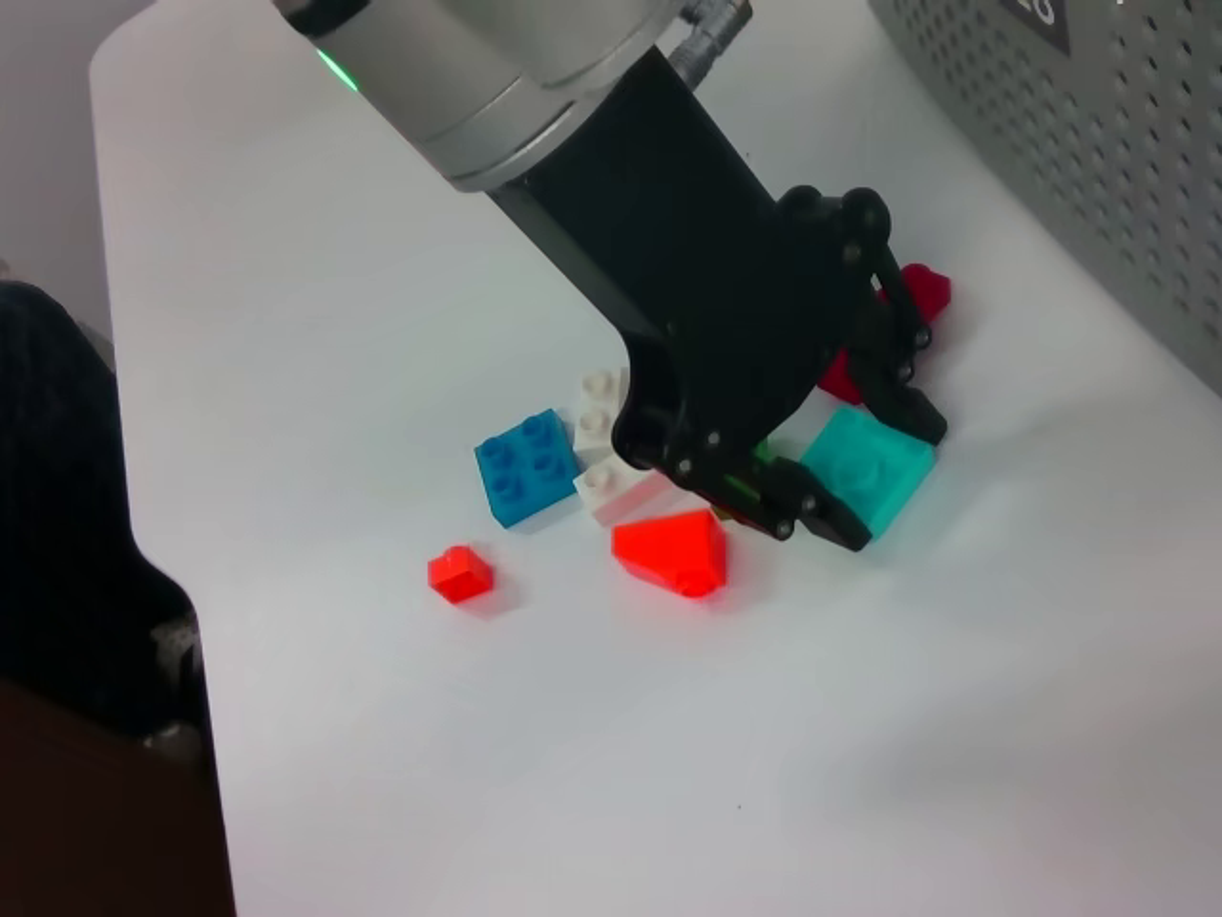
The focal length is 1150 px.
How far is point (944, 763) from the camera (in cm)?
29.5
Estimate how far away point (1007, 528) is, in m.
0.318
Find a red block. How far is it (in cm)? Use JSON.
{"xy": [676, 553], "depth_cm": 33.8}
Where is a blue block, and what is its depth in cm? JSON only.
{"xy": [527, 467], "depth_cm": 38.5}
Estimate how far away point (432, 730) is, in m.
0.362
